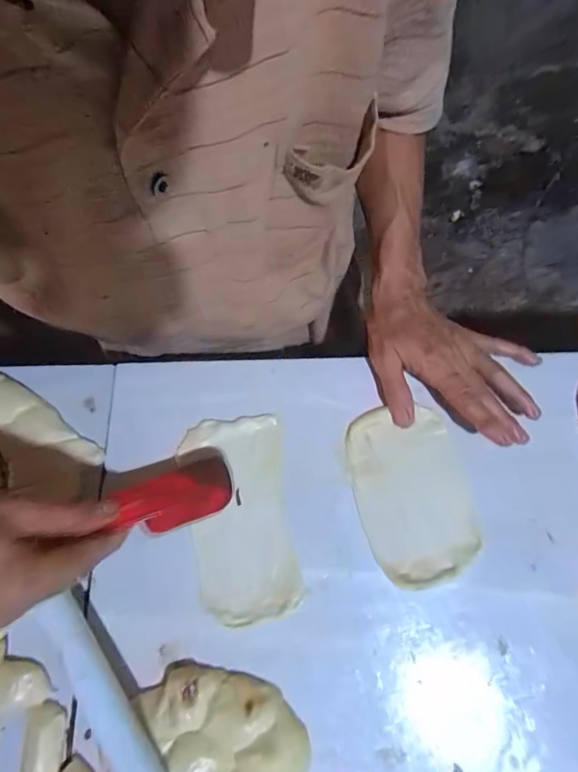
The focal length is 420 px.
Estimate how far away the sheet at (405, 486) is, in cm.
35.1
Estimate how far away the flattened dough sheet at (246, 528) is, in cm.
35.7
